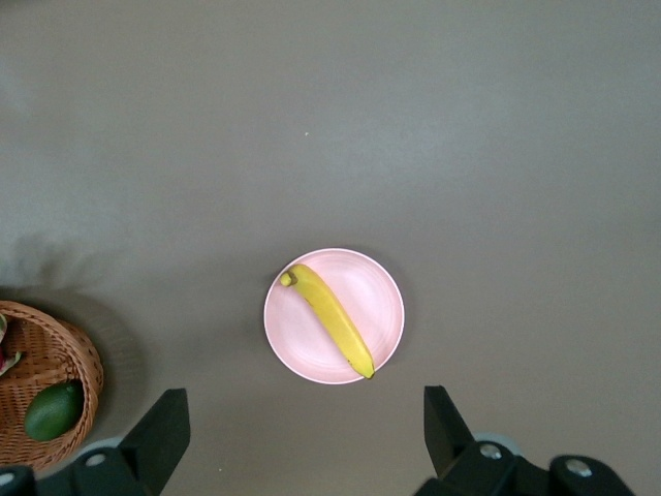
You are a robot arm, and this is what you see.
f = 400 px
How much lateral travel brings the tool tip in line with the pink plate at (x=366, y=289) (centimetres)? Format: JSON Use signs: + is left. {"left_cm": -6.1}
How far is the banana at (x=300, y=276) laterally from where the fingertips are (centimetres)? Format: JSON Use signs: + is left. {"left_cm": 3.0}
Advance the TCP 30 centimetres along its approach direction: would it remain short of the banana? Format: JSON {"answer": true}
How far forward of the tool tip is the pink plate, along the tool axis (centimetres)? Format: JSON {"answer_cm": 40.1}
